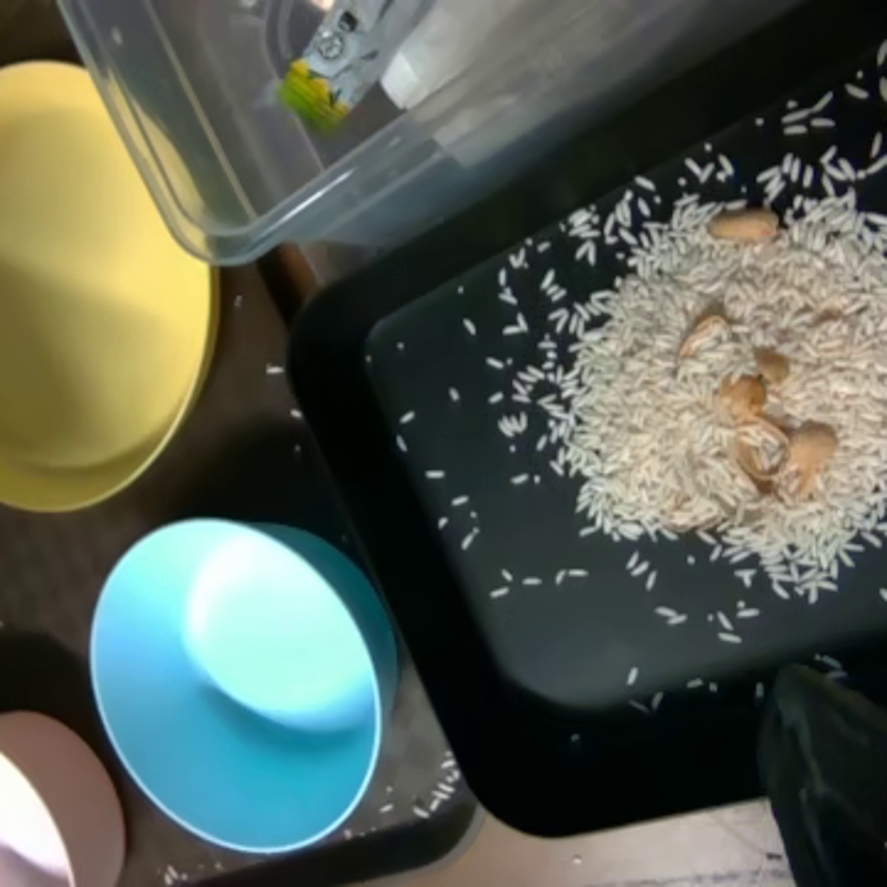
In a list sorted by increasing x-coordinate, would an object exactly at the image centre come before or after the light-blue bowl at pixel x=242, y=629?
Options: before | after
after
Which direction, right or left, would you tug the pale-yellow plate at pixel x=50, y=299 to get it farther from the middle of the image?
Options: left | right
left
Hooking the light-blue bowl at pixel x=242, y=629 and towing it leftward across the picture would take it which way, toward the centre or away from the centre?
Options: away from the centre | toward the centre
away from the centre
